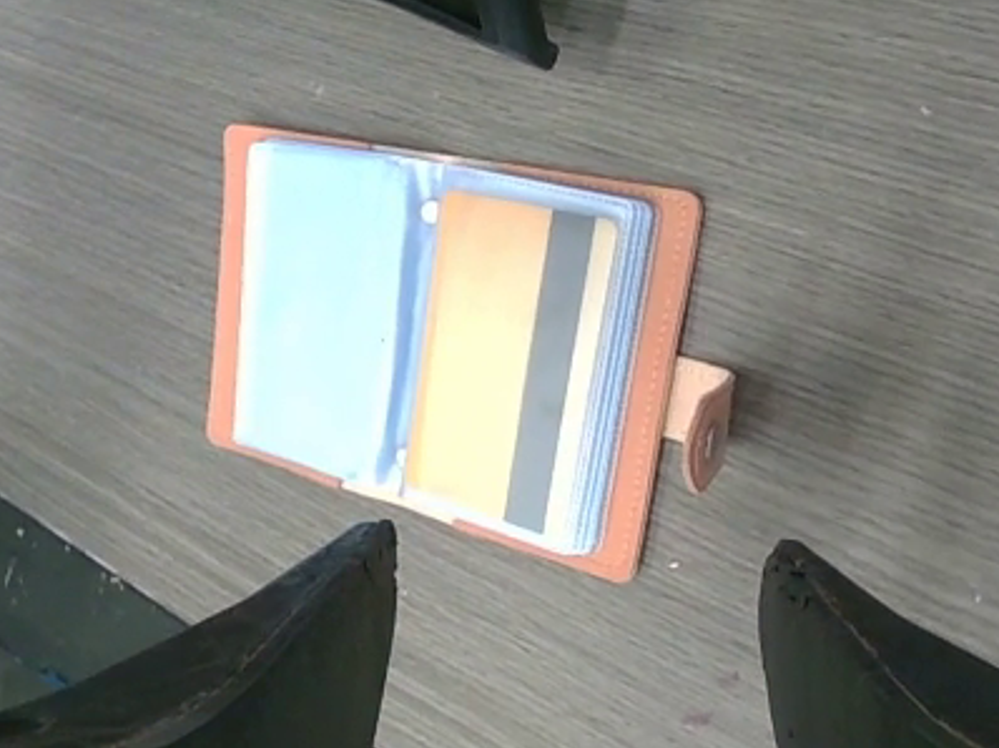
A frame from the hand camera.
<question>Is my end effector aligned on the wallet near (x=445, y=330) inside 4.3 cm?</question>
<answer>no</answer>
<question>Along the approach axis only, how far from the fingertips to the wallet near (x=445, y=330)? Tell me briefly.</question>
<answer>Around 11.6 cm to go.</answer>
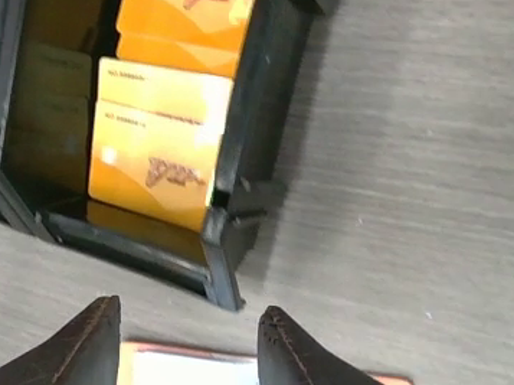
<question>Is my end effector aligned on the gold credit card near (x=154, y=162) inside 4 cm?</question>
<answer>no</answer>
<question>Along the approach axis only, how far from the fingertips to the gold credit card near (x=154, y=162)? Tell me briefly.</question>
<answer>Around 13.8 cm to go.</answer>
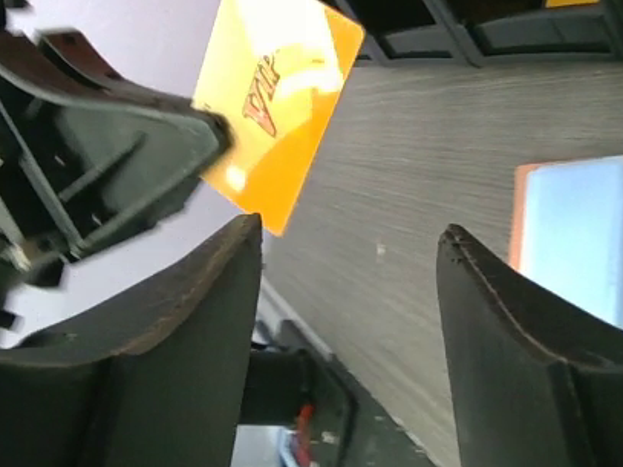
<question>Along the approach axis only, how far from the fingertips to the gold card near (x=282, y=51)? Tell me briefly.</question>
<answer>Around 7.2 cm to go.</answer>
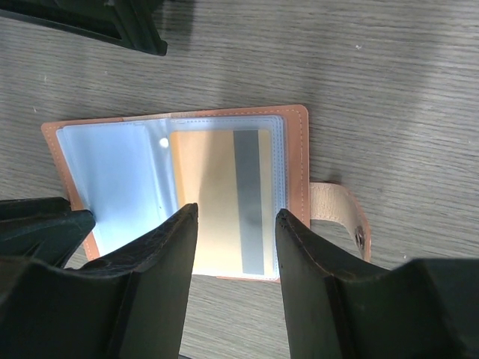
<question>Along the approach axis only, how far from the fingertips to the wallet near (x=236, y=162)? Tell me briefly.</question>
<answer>Around 2.7 cm to go.</answer>
